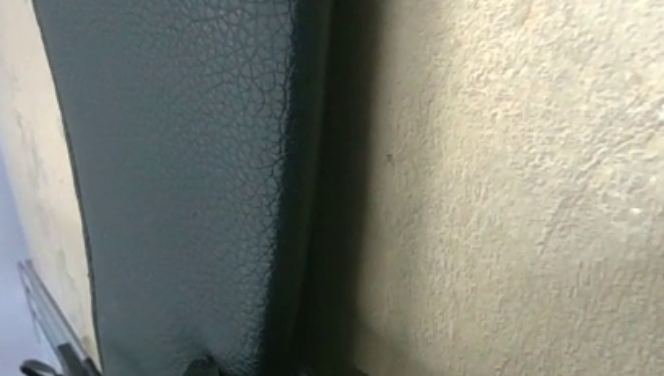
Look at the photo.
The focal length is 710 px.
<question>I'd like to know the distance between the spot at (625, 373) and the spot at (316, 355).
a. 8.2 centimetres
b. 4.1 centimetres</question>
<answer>a</answer>
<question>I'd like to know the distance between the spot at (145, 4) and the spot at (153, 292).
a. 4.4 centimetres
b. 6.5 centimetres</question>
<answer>b</answer>
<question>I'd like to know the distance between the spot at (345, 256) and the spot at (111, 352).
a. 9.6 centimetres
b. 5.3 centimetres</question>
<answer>a</answer>
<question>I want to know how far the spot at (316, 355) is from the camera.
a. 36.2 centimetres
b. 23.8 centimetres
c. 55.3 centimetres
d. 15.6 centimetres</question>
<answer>d</answer>
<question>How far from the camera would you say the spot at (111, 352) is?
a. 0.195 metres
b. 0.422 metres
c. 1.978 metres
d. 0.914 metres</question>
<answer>a</answer>
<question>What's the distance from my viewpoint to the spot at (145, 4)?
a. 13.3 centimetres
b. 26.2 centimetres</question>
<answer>a</answer>
